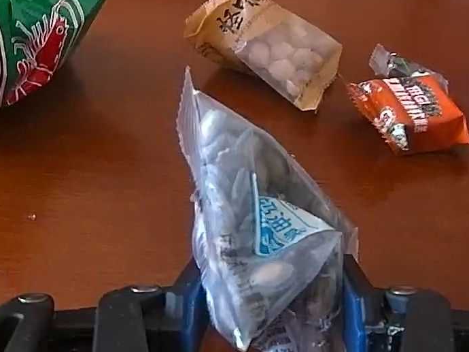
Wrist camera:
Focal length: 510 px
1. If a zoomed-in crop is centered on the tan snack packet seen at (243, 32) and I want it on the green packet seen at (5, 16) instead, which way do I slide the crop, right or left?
Left.
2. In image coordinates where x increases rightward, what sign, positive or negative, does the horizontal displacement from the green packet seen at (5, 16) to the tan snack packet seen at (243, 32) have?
Positive.
